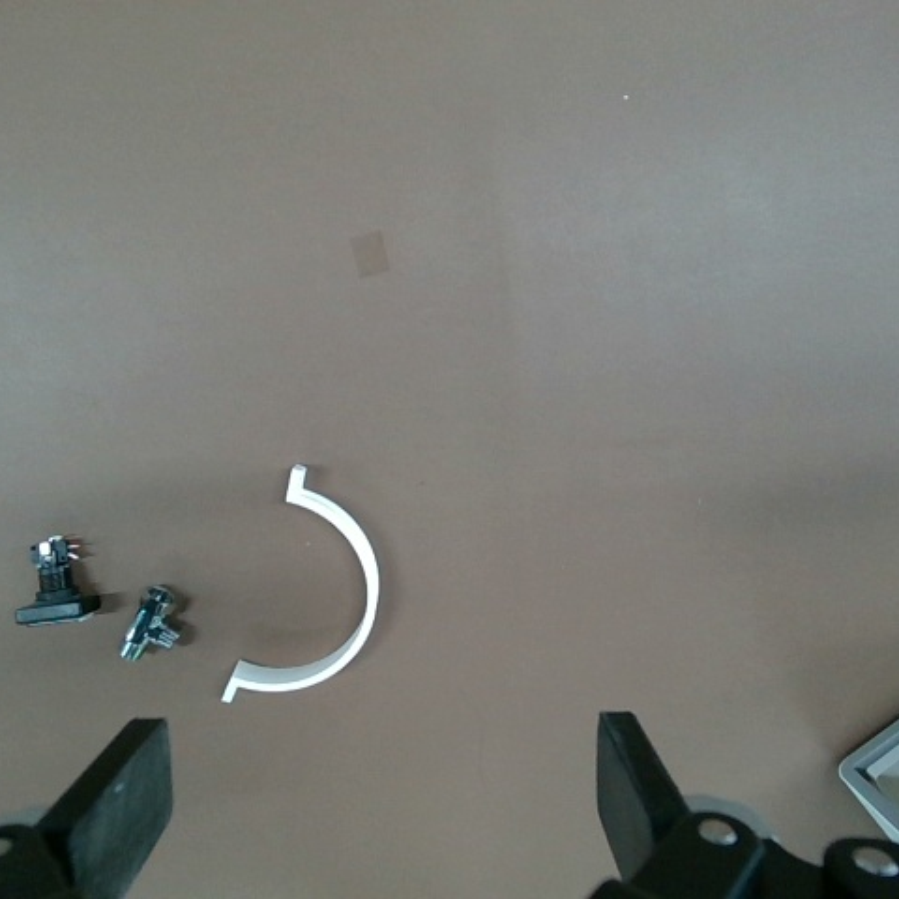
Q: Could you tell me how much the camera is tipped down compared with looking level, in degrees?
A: 80°
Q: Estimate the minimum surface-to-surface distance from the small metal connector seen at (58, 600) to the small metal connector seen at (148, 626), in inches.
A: 1.1 in
